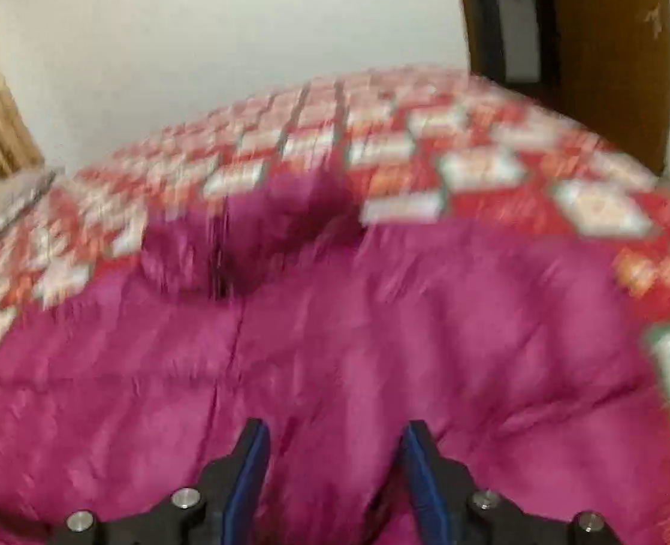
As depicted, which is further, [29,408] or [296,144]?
[296,144]

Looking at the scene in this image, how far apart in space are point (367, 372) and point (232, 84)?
194.3 cm

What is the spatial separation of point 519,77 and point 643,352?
3.941 meters

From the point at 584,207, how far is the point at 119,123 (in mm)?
2138

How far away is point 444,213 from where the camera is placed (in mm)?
290

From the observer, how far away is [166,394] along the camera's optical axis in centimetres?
17.8

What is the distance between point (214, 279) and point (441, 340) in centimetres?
15.1

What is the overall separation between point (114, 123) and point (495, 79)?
10.142 ft

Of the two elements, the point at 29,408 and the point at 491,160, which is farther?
the point at 491,160

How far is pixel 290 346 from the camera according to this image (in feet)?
0.621

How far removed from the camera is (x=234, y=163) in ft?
1.686

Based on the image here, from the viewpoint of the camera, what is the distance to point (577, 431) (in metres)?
0.114

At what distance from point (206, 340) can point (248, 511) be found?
14.4 centimetres

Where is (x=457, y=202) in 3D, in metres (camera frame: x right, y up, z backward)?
(0.103, 0.062, -0.300)

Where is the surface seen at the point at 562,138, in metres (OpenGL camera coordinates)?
(0.299, 0.193, -0.403)

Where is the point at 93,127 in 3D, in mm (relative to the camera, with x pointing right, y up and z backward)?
(-1332, 887, -1648)

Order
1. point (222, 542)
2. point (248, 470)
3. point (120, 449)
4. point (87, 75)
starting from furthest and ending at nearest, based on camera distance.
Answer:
point (87, 75)
point (120, 449)
point (248, 470)
point (222, 542)

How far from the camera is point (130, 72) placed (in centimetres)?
153.7

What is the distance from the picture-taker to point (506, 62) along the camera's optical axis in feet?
9.523

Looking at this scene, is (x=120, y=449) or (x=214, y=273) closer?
(x=120, y=449)

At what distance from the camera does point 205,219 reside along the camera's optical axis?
257mm

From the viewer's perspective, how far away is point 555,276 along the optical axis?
0.575ft

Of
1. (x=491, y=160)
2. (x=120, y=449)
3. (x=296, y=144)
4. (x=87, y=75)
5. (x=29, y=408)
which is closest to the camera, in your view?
(x=120, y=449)
